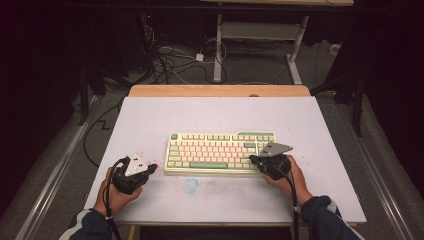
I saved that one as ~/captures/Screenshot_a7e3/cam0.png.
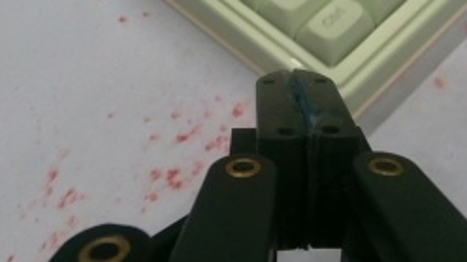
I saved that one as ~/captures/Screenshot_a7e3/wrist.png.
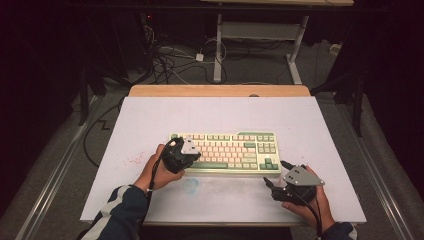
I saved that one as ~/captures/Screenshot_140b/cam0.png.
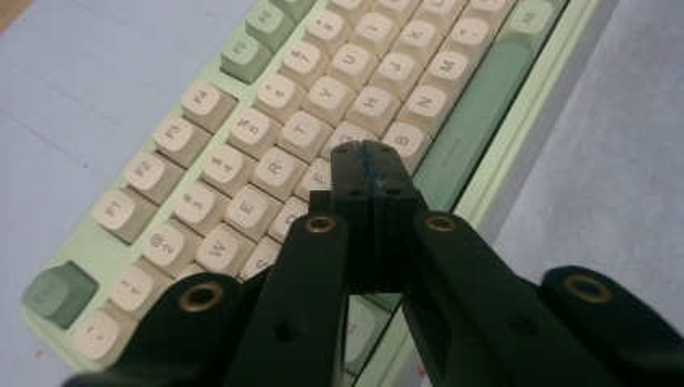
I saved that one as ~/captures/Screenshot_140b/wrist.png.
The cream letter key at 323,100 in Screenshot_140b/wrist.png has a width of 0.7 in.
